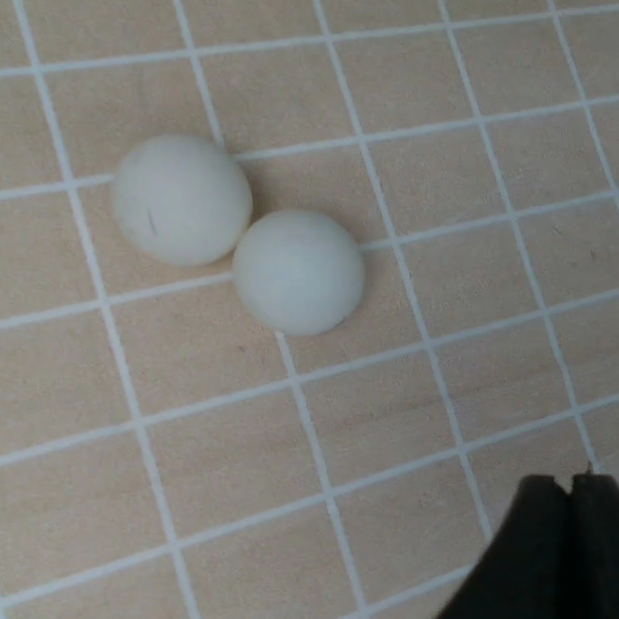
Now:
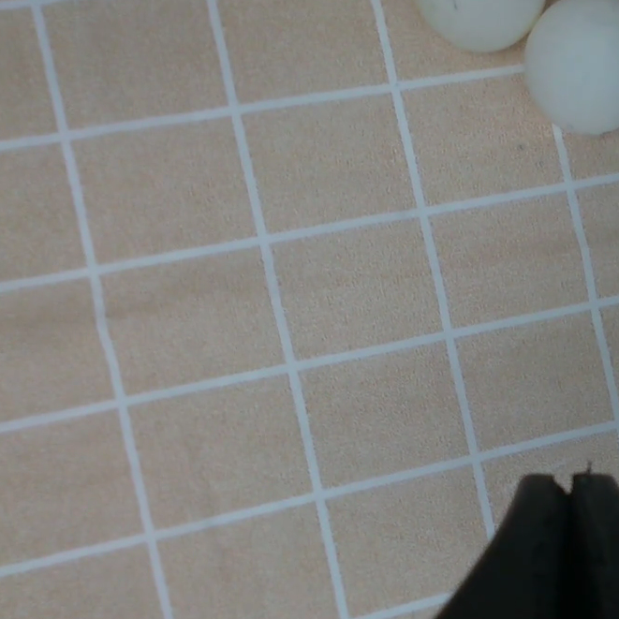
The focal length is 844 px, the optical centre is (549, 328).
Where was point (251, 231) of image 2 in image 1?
out of view
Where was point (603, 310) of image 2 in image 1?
[338, 499]
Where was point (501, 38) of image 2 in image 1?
[207, 255]
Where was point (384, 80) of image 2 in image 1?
[92, 296]
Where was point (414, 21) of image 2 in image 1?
[123, 239]
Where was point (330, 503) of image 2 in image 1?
out of view
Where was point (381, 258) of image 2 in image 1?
[94, 476]
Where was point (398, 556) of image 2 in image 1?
out of view
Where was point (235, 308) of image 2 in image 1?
out of view
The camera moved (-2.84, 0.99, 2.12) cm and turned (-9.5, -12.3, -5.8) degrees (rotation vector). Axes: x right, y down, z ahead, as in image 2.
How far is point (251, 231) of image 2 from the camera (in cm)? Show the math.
Match in image 1: out of view, so can't triangulate
Estimated depth: about 25.0 cm
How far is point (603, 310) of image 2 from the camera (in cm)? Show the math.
Match in image 1: (338, 499)
Lens distortion: small
With the camera's turn undone = (338, 499) rotated by (9.5, 12.3, 5.8) degrees = (517, 341)
Disparity in x = 517 - 603 = -86 px
Pixels from centre = 517 - 549 = -32 px
Depth = (focal length * move right - pixels from centre * move ahead) / disparity = (844 * (-2.84) - (-32) * 2.12) / (-86) = (-2396.96 - (-67.84)) / (-86) = -2329.12 / (-86) = 27.1 cm
